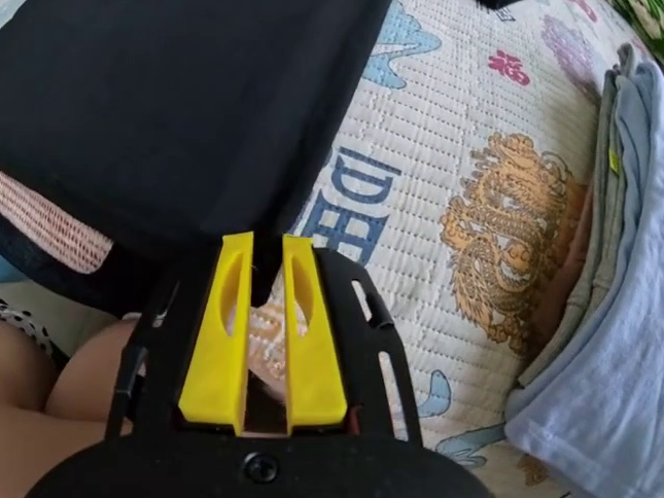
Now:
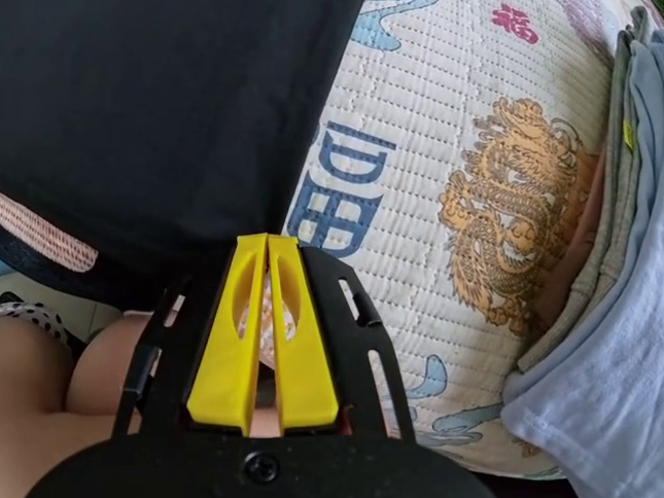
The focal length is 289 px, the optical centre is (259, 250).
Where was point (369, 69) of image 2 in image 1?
[378, 103]
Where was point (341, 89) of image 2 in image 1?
[352, 119]
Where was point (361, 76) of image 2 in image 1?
[371, 109]
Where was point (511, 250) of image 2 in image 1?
[508, 270]
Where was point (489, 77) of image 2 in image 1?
[485, 115]
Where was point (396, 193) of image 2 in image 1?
[401, 214]
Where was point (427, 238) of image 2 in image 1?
[431, 255]
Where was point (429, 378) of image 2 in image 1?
[433, 395]
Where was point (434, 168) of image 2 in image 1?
[436, 193]
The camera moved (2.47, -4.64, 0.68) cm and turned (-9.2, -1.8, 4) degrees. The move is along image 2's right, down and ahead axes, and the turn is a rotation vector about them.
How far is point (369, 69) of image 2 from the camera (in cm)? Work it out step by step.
In image 1: (378, 103)
Lens distortion: too large to triangulate
Depth by eye ≈ 31.8 cm
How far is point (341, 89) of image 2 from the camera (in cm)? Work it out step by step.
In image 1: (352, 119)
Lens distortion: too large to triangulate
Depth by eye ≈ 32.5 cm
